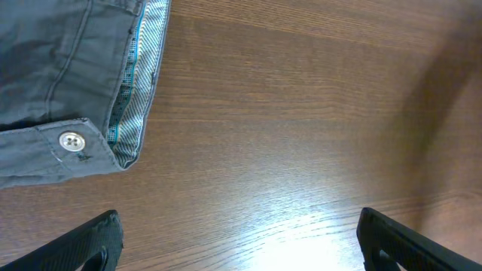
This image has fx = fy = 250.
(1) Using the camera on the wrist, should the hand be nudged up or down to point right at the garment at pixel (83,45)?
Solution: Judging by the wrist camera, the tool tip reaches alignment with the garment by moving up.
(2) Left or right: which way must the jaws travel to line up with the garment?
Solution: The lateral correction needed for the garment is to the left.
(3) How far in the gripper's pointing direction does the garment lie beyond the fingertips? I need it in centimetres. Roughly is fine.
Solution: In the gripper's forward direction, the gap from the tips to the garment measures 12 cm.
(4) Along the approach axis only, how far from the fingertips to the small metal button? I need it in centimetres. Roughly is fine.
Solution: Counting only the direction the gripper points, the small metal button is ahead of the jaw tips by 7 cm.
